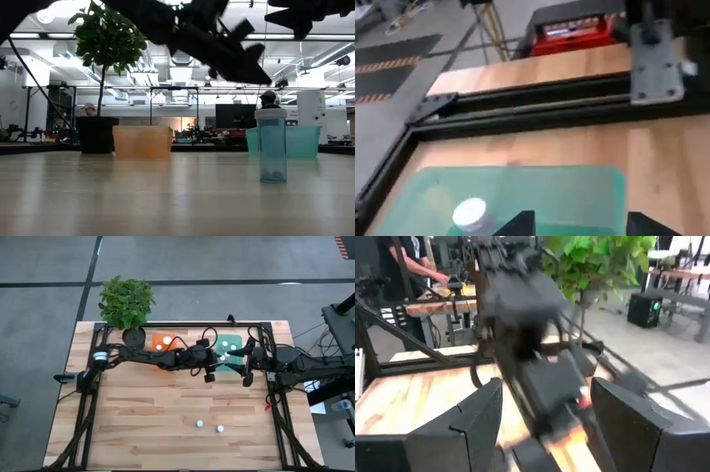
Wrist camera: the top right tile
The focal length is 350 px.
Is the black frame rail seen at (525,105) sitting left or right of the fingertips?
left
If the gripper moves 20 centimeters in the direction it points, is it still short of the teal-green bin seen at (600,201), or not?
nope
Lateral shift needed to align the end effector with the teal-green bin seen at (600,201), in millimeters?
29 right
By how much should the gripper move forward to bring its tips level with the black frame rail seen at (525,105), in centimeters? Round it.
34
